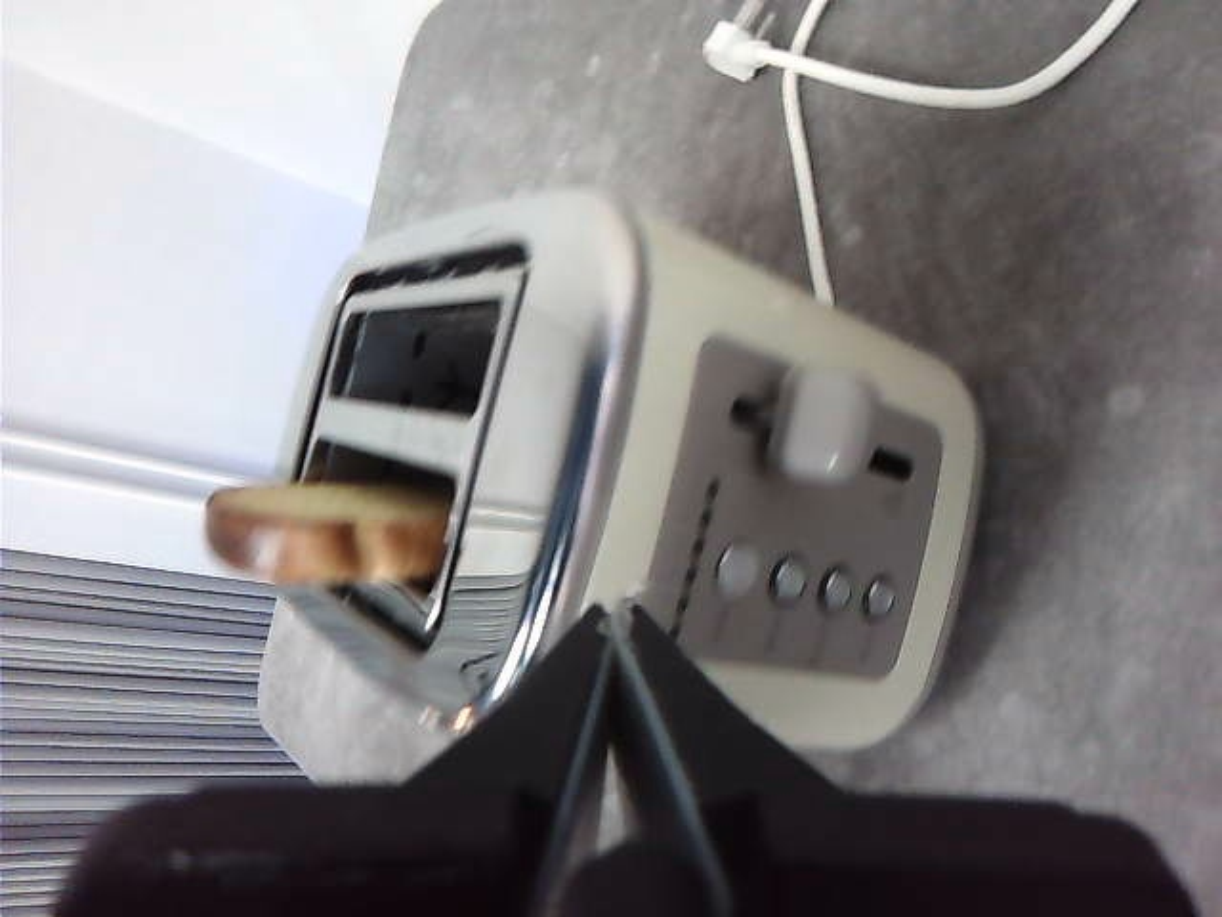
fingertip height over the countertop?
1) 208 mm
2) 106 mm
1
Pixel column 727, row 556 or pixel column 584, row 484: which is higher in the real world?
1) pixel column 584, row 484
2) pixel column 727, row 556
1
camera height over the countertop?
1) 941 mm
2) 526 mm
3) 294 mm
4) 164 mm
3
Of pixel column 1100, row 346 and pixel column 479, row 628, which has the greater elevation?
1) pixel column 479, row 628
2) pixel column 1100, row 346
1
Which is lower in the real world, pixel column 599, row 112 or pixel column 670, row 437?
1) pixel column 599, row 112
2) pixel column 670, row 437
1
